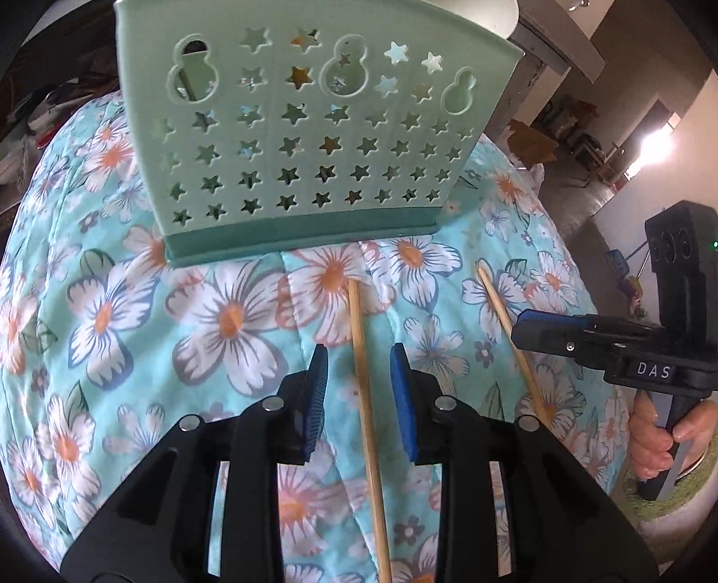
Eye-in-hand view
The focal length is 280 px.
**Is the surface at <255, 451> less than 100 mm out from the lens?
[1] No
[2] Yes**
2

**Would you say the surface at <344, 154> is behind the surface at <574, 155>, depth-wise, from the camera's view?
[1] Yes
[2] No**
2

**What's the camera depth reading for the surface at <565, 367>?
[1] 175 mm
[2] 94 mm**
1

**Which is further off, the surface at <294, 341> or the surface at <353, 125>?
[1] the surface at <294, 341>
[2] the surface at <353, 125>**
1

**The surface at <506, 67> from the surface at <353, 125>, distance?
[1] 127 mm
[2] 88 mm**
2

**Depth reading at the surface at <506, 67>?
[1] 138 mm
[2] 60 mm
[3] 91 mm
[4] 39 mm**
3

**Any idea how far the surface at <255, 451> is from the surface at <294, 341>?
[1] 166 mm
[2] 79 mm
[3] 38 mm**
2

